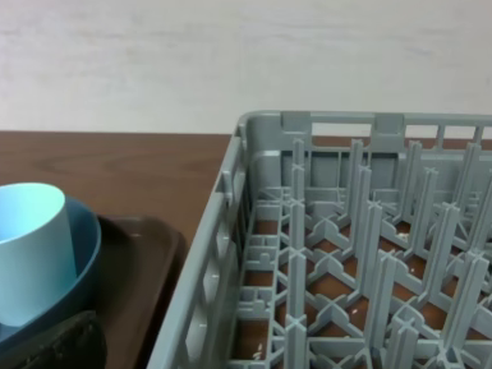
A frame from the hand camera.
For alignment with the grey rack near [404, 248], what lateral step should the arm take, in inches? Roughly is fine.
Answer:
4 inches to the right or so.
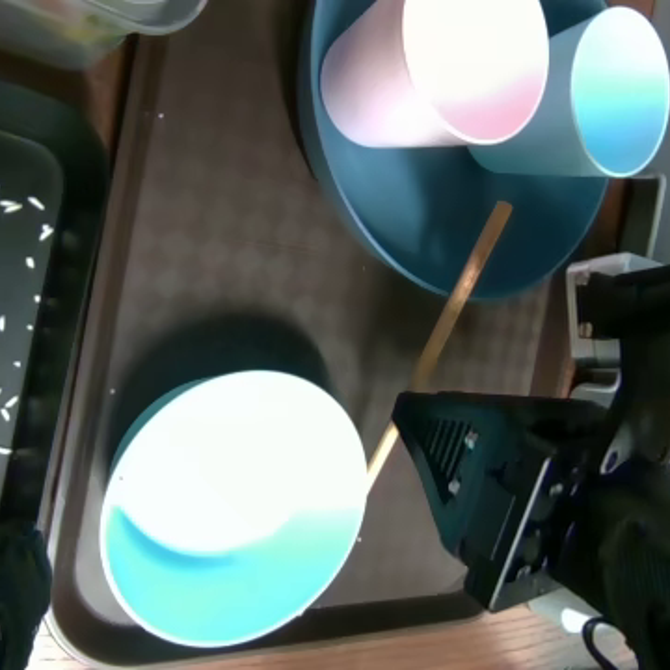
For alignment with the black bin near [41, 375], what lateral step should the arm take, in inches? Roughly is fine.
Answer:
4 inches to the left or so.
